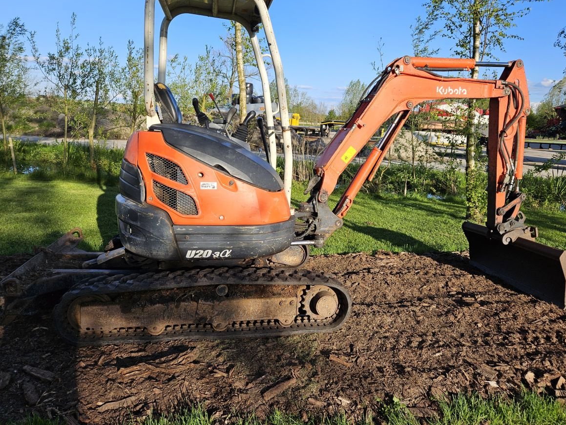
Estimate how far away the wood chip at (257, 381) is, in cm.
308.0
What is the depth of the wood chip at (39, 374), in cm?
311.1
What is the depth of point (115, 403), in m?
2.820
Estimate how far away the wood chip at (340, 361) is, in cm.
339.6
